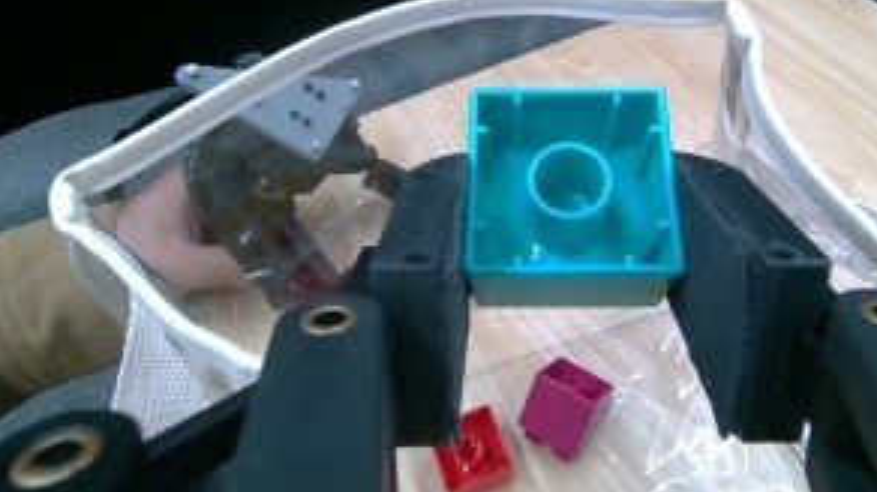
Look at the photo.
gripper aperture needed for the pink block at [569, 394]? 0.031m
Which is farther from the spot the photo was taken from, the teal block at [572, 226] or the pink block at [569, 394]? the pink block
